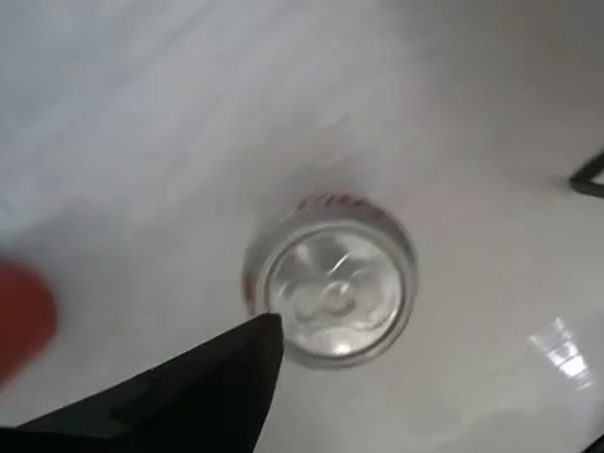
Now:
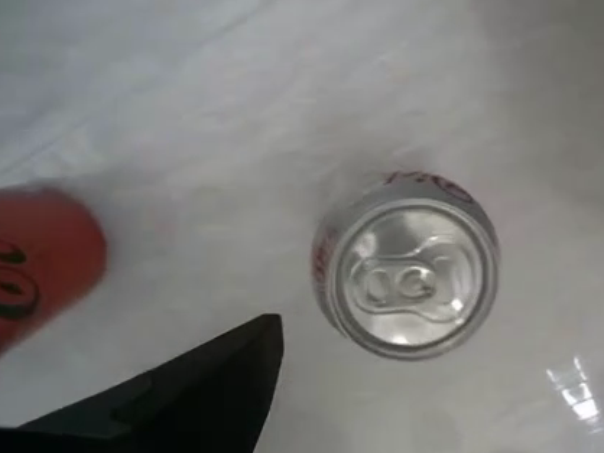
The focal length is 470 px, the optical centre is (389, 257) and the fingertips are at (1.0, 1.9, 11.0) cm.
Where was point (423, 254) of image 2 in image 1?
[339, 272]
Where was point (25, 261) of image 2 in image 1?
out of view
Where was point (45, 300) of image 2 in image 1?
out of view
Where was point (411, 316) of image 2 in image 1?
[341, 329]
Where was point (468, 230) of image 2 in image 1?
[379, 242]
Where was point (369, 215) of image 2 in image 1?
[283, 244]
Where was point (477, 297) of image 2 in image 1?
[399, 299]
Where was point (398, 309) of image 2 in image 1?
[327, 325]
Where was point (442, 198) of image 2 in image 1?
[349, 218]
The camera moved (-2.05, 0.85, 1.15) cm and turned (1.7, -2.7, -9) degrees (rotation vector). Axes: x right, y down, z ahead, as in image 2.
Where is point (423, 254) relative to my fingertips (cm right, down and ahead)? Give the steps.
Match in image 1: (339, 272)
Lens distortion: small
With the camera's turn undone = (339, 272) rotated by (-1.7, 2.7, 9) degrees = (358, 280)
Parallax in x = 358 - 423 = -65 px
Pixels from centre = 358 - 389 = -31 px
Depth = (focal length · move right - pixels from centre · move ahead) / parallax = (470 · (-2.05) - (-31) · 1.15) / (-65) = (-963.5 - (-35.65)) / (-65) = -927.85 / (-65) = 14.3 cm
Right of the camera = (x - centre x) · depth / focal length = (423 - 389) · 14.3 / 470 = 1.0 cm
Down from the camera = (y - centre y) · depth / focal length = (254 - 257) · 14.3 / 470 = -0.1 cm
Offset = (right, down, depth) - fingertips = (1.0, -0.1, 14.3) - (1.0, 1.9, 11.0) = (0.0, -2.0, 3.3) cm
Between the fingers? no
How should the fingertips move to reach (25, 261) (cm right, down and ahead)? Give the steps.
Match in image 1: out of view, so can't triangulate
Depth ≈ 18.1 cm
Right of the camera ≈ -14.3 cm
Down from the camera ≈ 0.2 cm
Offset = (right, down, depth) - fingertips = (-14.3, 0.2, 18.1) - (1.0, 1.9, 11.0) = (-15.3, -1.7, 7.1) cm
Between the fingers? no
